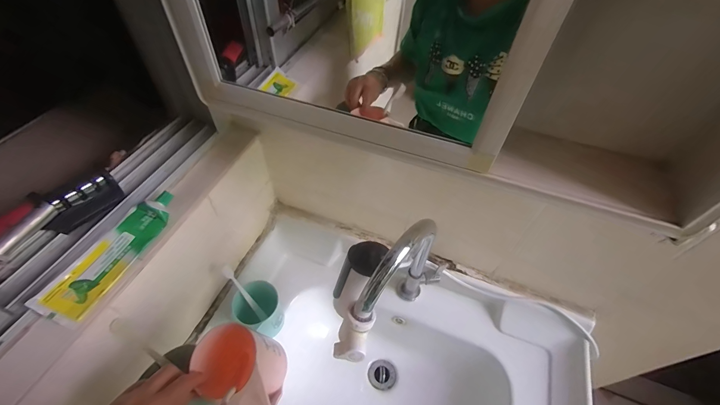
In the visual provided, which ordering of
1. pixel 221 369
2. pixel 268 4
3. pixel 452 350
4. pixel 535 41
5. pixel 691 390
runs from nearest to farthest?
pixel 535 41, pixel 221 369, pixel 268 4, pixel 452 350, pixel 691 390

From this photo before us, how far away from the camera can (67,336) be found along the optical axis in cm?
38.8

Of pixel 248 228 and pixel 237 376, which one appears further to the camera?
pixel 248 228

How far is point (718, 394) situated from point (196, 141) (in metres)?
1.902

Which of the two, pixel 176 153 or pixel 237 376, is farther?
pixel 176 153

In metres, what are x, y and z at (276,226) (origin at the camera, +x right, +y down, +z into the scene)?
(-0.201, 0.059, 0.790)

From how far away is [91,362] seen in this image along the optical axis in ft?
1.374

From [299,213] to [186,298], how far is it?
31.2cm

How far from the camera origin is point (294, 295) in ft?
2.396

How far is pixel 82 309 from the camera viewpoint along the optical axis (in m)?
0.407

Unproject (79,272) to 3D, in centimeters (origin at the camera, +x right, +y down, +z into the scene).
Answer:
(-36.4, 9.1, 42.5)

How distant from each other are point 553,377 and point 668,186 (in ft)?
1.463

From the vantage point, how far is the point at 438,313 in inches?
30.44

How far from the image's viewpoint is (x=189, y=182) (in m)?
0.556

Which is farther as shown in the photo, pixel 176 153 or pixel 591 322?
pixel 591 322

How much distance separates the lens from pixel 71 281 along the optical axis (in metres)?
0.417

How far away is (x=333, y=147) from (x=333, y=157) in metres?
0.026

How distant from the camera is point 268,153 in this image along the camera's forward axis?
0.739 m

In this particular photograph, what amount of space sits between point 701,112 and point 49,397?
78.0cm

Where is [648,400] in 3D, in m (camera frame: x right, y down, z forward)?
(1.272, 0.872, 1.443)

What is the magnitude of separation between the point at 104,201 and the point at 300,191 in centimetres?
40.7

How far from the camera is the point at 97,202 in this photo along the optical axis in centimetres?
47.1

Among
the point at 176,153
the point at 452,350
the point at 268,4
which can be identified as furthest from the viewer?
the point at 452,350
